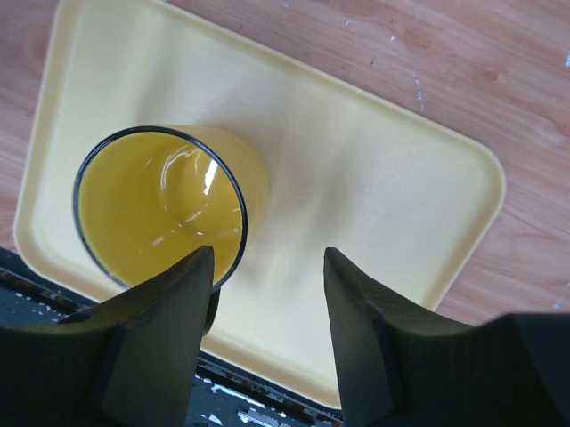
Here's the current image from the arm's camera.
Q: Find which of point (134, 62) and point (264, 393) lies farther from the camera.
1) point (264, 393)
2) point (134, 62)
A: 1)
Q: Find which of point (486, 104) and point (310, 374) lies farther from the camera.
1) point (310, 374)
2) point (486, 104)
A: 1)
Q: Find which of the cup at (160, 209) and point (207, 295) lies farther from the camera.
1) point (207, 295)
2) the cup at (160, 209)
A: 2)
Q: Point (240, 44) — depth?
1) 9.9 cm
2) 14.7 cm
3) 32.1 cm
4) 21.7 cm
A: 4)
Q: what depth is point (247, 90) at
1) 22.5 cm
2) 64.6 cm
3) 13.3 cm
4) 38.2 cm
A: 1)
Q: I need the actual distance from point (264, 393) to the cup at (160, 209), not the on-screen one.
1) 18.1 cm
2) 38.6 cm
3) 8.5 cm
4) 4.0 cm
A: 1)
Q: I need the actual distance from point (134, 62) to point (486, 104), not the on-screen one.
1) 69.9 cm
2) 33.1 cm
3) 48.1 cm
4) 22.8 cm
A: 4)
